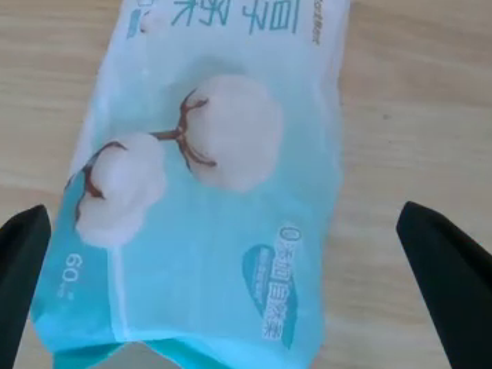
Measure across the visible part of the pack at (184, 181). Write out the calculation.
Actual span ≈ 10.8 cm
Opposite edges: (73, 157), (332, 213)
Apparent span = √((332 − 73)² + (213 − 157)²) = 265 px
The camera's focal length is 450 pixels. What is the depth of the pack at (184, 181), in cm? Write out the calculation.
Distance from the camera = focal length × actual span ÷ apparent span = 450 × 10.8 ÷ 265 = 18.3 cm
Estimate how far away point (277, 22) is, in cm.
18.7
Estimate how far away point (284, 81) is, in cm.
17.8
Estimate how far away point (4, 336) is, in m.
0.094
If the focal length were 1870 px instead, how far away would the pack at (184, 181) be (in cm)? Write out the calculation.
Distance from the camera = focal length × actual span ÷ apparent span = 1870 × 10.8 ÷ 265 = 76.2 cm
